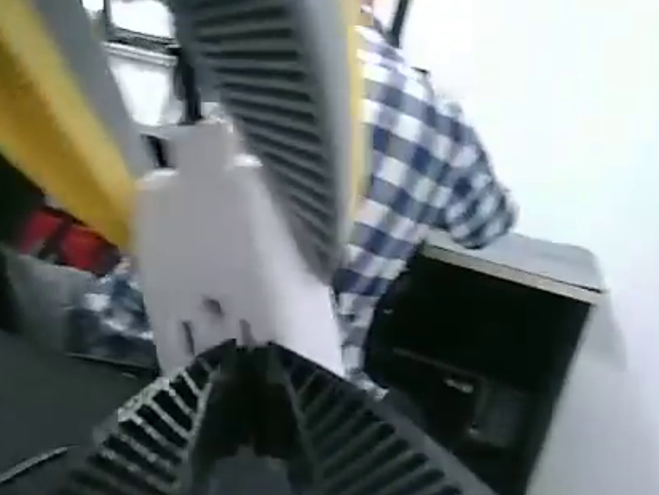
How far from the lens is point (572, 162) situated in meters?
1.50

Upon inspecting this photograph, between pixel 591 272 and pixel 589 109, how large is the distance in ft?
1.14

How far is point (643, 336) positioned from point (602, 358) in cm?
9.6

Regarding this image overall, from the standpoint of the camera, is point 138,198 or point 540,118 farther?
point 540,118

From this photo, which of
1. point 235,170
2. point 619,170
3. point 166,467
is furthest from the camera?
point 619,170

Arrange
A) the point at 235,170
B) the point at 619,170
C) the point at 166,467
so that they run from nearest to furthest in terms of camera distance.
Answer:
the point at 166,467
the point at 235,170
the point at 619,170

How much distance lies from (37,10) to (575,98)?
1489mm

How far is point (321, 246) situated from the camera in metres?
0.13

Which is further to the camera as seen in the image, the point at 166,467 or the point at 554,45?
the point at 554,45

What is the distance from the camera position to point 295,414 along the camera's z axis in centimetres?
10.7

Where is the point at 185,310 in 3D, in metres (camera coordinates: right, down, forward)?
(-0.026, 0.012, 0.133)

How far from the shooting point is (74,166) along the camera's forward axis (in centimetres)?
12.9

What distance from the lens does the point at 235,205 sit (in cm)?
12.0

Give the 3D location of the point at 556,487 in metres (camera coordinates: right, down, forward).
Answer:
(0.490, 0.520, 1.598)

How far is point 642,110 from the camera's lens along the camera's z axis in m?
1.43

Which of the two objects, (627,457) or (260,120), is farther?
(627,457)

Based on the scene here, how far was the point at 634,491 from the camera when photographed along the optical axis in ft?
4.90

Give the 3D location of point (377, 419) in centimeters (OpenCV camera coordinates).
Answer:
(0.7, 2.5, 10.5)

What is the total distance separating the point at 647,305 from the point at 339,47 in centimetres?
151.1

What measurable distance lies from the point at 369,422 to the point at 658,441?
1549 mm

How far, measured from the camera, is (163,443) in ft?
0.32

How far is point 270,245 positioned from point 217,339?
0.87 inches

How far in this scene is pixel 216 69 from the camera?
0.11 metres
